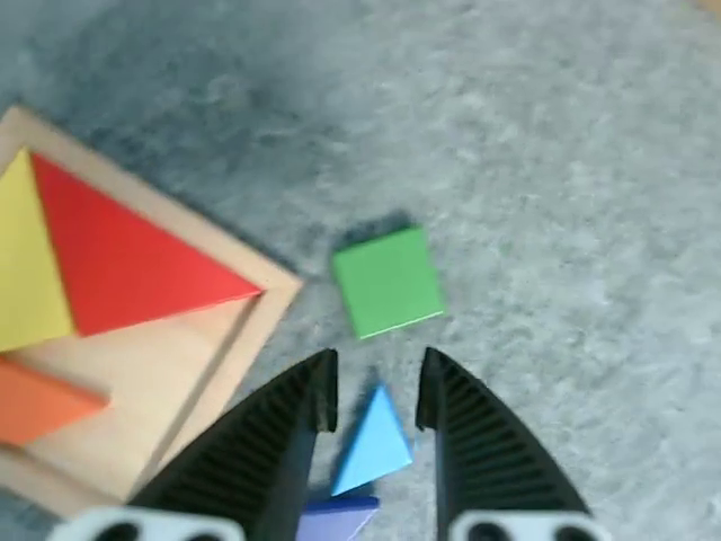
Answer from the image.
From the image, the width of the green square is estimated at 3.7 centimeters.
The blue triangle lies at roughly 19.5 centimeters from the camera.
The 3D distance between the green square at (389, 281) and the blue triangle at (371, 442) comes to 6.2 centimeters.
